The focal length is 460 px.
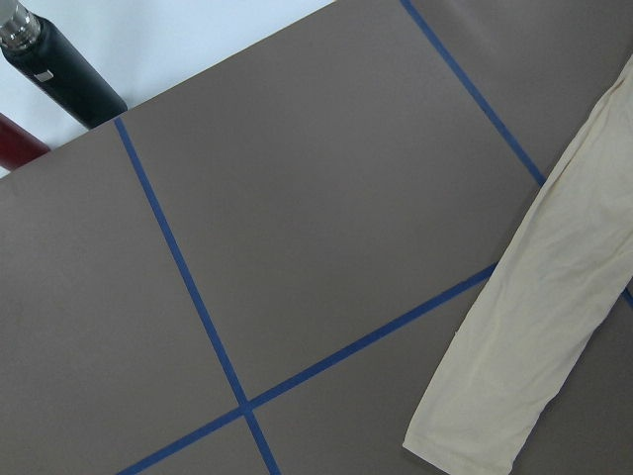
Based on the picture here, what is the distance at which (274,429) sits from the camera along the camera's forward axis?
0.472 metres

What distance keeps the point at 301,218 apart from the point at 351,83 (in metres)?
0.184

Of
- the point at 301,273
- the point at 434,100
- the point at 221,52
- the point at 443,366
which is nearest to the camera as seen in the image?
the point at 443,366

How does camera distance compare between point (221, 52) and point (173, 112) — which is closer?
point (173, 112)

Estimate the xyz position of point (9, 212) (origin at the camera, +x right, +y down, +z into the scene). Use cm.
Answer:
(-38.5, -3.5, 57.4)

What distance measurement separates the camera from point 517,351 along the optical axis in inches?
18.25

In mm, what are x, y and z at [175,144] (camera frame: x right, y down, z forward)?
(-176, -119, 574)

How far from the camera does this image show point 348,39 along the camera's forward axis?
0.588 meters

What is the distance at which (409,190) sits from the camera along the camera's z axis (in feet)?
1.721

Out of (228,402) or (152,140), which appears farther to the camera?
(152,140)

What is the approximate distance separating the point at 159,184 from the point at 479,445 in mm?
455

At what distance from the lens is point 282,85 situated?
0.580 meters

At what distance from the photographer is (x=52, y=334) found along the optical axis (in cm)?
52.5

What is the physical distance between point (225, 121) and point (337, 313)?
10.92 inches

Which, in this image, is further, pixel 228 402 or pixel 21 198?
pixel 21 198

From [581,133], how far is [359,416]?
15.54 inches

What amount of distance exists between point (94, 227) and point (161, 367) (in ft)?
0.630

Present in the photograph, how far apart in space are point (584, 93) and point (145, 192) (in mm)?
532

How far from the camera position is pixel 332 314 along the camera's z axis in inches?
19.56

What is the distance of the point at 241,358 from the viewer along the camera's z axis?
495 millimetres

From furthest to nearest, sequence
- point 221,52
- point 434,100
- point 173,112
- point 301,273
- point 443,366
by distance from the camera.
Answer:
point 221,52 > point 173,112 > point 434,100 > point 301,273 > point 443,366

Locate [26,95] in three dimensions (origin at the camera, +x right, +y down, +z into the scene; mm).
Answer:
(-431, -215, 680)

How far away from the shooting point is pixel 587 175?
1.650 feet
